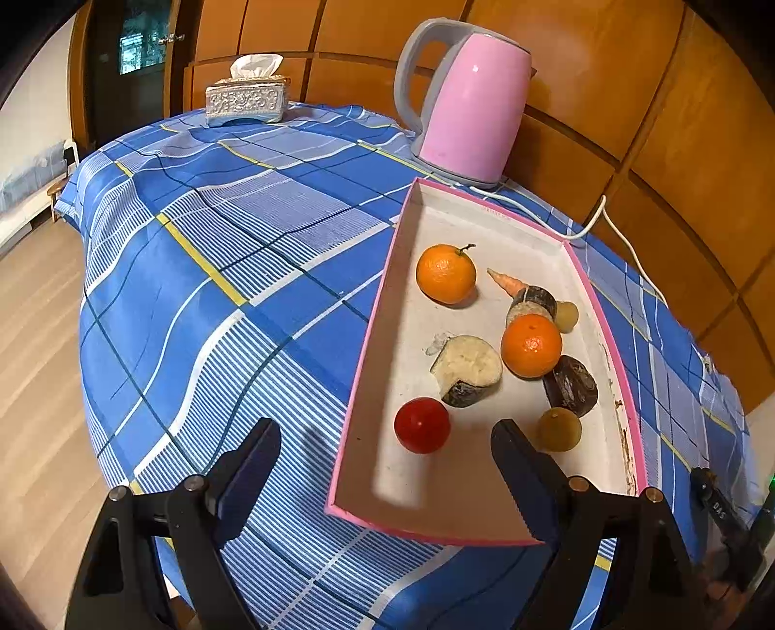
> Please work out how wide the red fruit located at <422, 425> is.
Close to 2.5 centimeters.
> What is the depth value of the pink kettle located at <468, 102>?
28.1 centimeters.
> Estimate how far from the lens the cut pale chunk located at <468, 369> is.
Roughly 14.1 centimeters.
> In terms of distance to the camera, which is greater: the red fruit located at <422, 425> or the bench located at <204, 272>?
Farther: the bench
